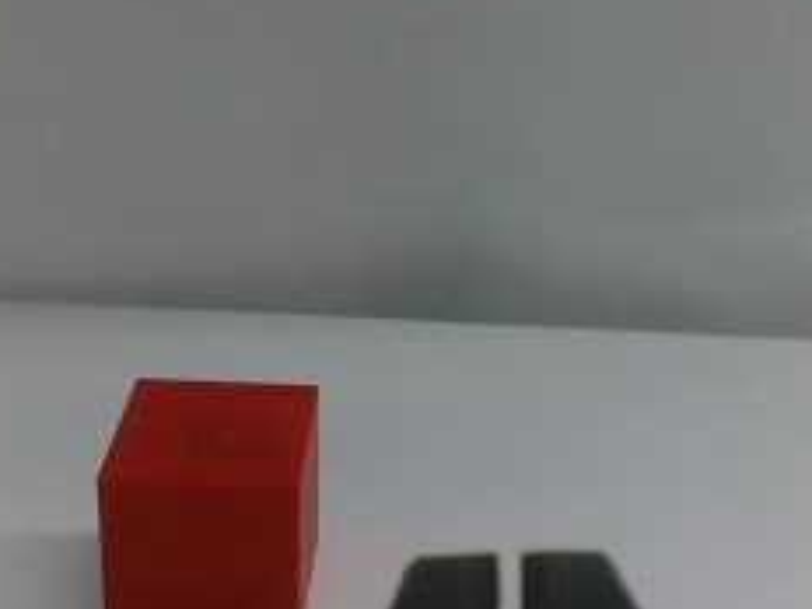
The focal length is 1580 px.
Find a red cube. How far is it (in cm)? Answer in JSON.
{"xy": [215, 453], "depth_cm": 40.1}
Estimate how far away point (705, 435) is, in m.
0.531
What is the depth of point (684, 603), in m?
0.440
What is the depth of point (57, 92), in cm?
56.0
